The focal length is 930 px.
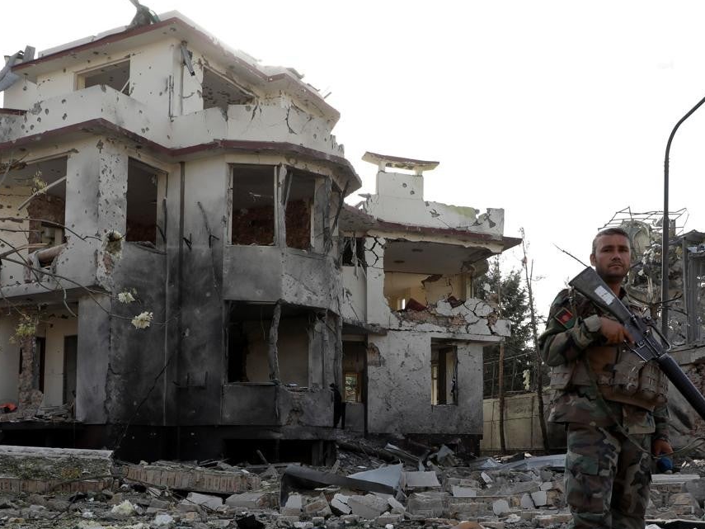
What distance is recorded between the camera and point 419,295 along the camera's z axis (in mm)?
29159

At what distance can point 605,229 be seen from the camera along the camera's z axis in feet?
15.1

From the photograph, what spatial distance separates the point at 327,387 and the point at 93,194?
6.07 m

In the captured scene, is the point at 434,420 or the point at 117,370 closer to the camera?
the point at 117,370

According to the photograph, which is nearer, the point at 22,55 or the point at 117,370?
the point at 117,370

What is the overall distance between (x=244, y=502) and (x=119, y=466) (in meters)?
3.25

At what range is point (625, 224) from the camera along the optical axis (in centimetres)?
2805

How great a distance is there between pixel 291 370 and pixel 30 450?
360 inches

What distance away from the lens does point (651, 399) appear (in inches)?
171

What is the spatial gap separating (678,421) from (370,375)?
293 inches

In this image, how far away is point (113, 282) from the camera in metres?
16.5

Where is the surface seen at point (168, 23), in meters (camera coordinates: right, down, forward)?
(-3.70, -4.84, 18.56)

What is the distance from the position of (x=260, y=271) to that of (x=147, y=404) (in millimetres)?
3240

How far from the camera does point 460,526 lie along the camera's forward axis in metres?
8.12

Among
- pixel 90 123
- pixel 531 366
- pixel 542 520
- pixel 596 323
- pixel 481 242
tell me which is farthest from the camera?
pixel 531 366

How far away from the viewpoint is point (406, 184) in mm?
24853

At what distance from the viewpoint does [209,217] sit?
17.9 meters

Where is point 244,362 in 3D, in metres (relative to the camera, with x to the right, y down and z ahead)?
(-2.46, 2.23, 21.00)

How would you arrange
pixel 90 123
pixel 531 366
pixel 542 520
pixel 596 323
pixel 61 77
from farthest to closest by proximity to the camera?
1. pixel 531 366
2. pixel 61 77
3. pixel 90 123
4. pixel 542 520
5. pixel 596 323

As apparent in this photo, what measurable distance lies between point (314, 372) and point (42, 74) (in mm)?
9116

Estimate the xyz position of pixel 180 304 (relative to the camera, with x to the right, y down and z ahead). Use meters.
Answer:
(-3.33, 0.78, 17.83)

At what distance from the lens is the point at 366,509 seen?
389 inches

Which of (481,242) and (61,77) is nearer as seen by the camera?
(61,77)
